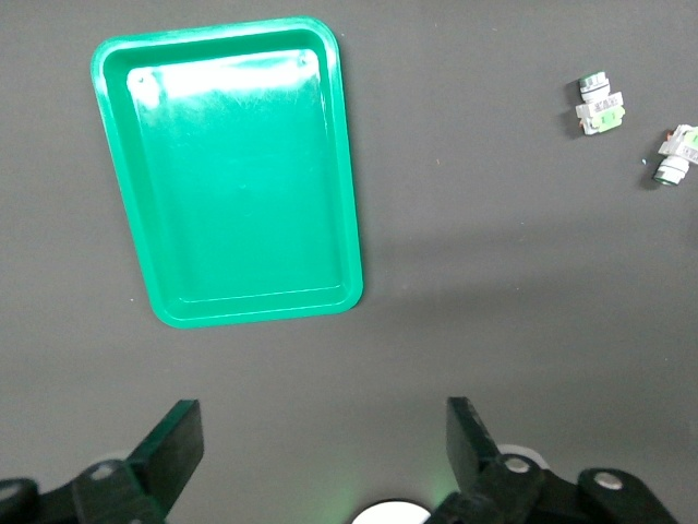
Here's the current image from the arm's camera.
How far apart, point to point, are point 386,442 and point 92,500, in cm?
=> About 58.3 cm
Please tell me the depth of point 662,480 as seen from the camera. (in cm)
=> About 65.2 cm
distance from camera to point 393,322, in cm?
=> About 56.9 cm
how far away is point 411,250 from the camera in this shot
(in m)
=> About 0.540 m
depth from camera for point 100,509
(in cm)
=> About 8.8 cm
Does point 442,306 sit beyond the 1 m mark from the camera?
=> No
